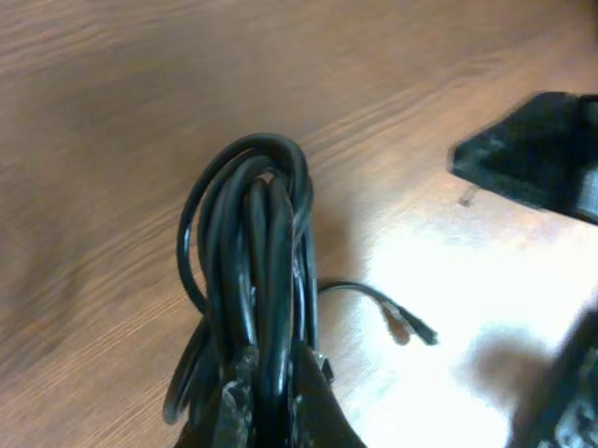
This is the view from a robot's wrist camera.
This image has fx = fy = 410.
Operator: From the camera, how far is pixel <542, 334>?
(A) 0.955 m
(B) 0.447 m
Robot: B
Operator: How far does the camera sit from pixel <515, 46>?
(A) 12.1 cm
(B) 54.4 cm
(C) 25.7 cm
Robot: B
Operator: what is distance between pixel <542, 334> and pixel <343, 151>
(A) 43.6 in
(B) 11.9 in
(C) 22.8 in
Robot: B
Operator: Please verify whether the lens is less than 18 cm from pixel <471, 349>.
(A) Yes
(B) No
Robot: B
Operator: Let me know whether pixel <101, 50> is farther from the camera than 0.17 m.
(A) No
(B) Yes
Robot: B
